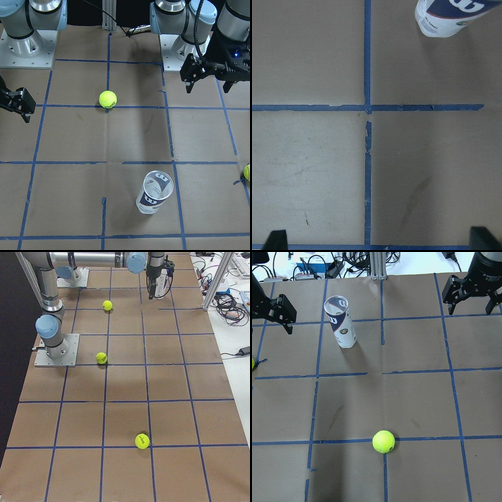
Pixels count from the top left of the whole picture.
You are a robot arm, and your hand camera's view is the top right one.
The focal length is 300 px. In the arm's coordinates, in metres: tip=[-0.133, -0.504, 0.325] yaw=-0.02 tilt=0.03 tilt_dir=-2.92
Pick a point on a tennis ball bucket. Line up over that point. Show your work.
Tennis ball bucket: at (461, 2)
Where the gripper would land: (366, 141)
Offset right in the picture: about 0.091 m
Offset up in the picture: about 0.165 m
Picture right, in the arm's axes = (cos(yaw), sin(yaw)) = (cos(-0.02), sin(-0.02)) = (1.000, -0.020)
Picture up, in the arm's axes = (-sin(yaw), cos(yaw)) = (0.020, 1.000)
Move = offset right * picture right + offset up * picture up = 0.091 * (1.000, -0.020) + 0.165 * (0.020, 1.000) = (0.094, 0.163) m
Target = tip + move = (-0.133, -0.504) + (0.094, 0.163) = (-0.039, -0.341) m
Length of the move = sqrt(0.094^2 + 0.163^2) = 0.188 m
Lined up before the move (within 0.02 m)? 0.188 >= 0.02, so no
